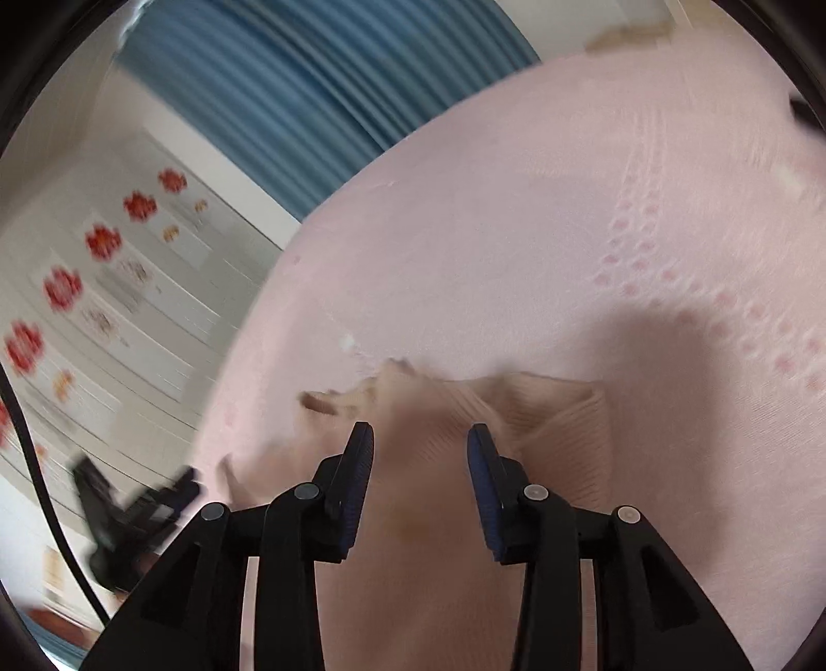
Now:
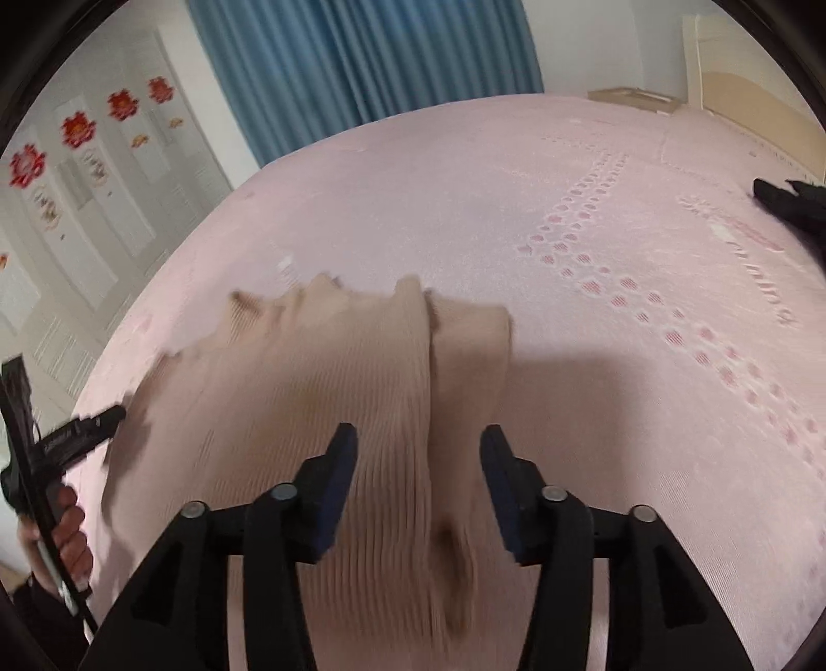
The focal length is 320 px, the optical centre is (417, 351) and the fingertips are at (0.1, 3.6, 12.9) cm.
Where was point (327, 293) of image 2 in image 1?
[400, 386]
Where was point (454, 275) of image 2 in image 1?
[533, 333]
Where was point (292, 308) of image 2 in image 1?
[366, 407]
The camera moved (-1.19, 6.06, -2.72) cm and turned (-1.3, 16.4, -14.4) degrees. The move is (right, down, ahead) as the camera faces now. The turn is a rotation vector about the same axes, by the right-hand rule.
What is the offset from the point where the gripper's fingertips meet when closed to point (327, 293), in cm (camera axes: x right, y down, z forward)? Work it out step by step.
Match in image 1: (400, 386)
Lens distortion: small
Without the rotation = (400, 386) rotated by (1.3, -16.4, 14.4) degrees = (297, 363)
Parallax in y = 363 - 293 = 70 px
Pixels from centre = 363 - 351 = 12 px
Depth = (focal length × move down - pixels from centre × move ahead) / parallax = (320 × 6.06 - 12 × (-2.72)) / 70 = (1939.2 - (-32.64)) / 70 = 1971.84 / 70 = 28.2 cm
Right of the camera ≈ -8.3 cm
Down from the camera ≈ -5.3 cm
Offset = (right, down, depth) - fingertips = (-8.3, -5.3, 28.2) - (0.1, 3.6, 12.9) = (-8.4, -8.9, 15.3) cm
Is that point where the fingertips would close? no
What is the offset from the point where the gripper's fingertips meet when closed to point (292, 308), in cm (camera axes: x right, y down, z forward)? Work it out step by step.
Match in image 1: (366, 407)
Lens distortion: small
Without the rotation = (366, 407) rotated by (1.3, -16.4, 14.4) degrees = (253, 377)
Parallax in y = 377 - 308 = 69 px
Pixels from centre = 377 - 351 = 26 px
Depth = (focal length × move down - pixels from centre × move ahead) / parallax = (320 × 6.06 - 26 × (-2.72)) / 69 = (1939.2 - (-70.72)) / 69 = 2009.92 / 69 = 29.1 cm
Right of the camera ≈ -12.0 cm
Down from the camera ≈ -4.2 cm
Offset = (right, down, depth) - fingertips = (-12.0, -4.2, 29.1) - (0.1, 3.6, 12.9) = (-12.1, -7.8, 16.2) cm
Is that point where the fingertips would close? no
